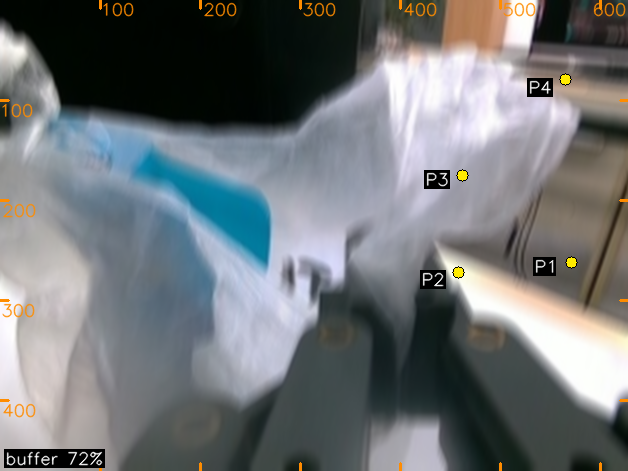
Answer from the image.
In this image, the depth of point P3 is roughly 8 cm.
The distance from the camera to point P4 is 145 cm.
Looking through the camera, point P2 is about 58 cm away.
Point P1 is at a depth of 173 cm.
